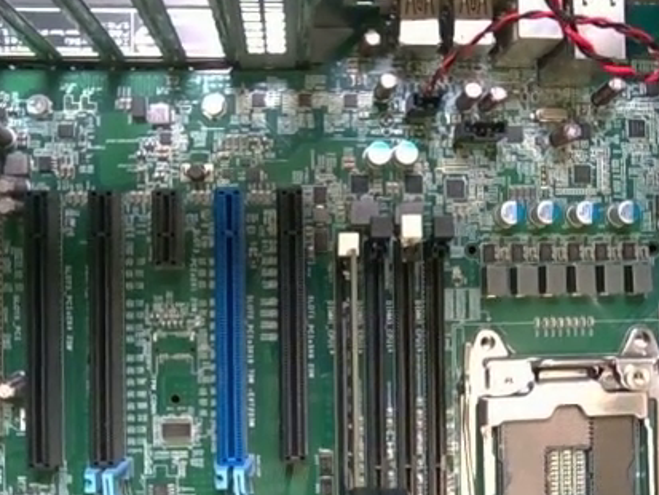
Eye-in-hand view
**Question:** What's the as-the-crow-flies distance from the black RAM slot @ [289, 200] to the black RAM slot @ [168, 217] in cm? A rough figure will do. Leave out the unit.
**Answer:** 4

